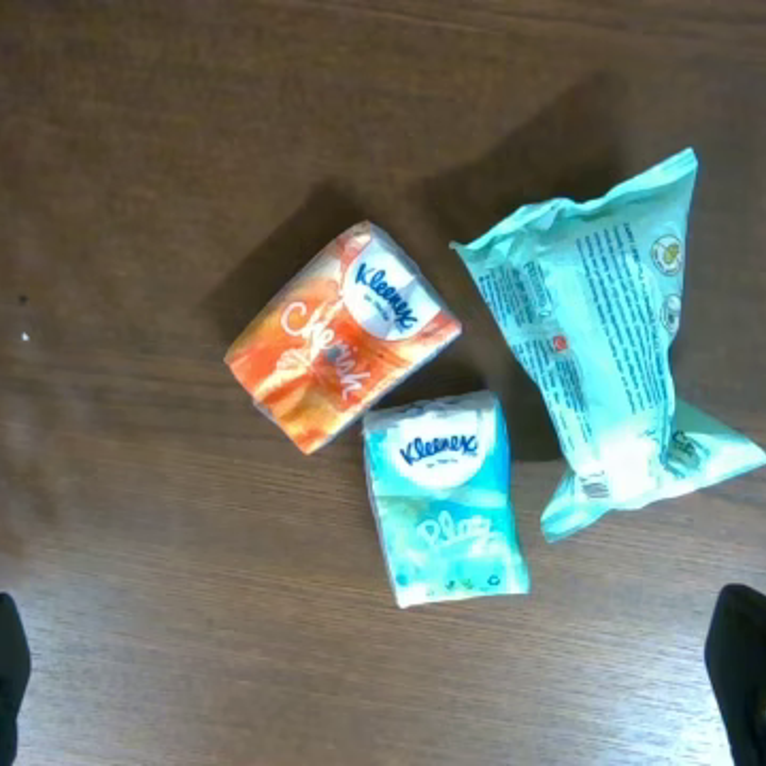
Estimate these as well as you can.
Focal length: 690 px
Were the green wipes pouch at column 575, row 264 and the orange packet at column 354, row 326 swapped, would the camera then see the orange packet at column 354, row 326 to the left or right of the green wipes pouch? right
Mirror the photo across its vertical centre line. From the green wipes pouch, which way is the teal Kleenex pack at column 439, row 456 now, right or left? right
